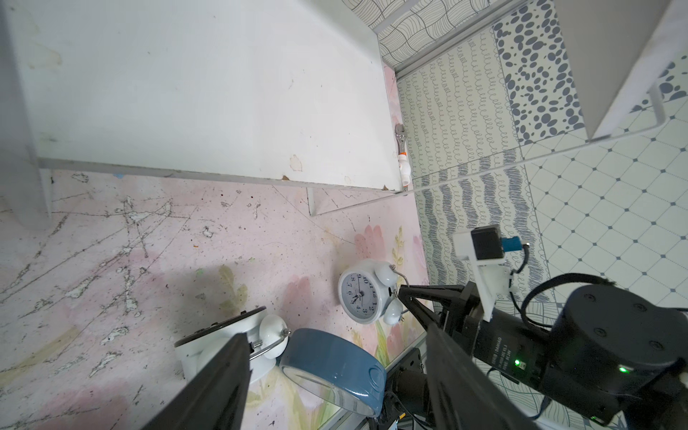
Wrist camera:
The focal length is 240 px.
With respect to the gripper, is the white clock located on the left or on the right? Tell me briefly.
Right!
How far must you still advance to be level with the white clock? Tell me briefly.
Still 200 mm.
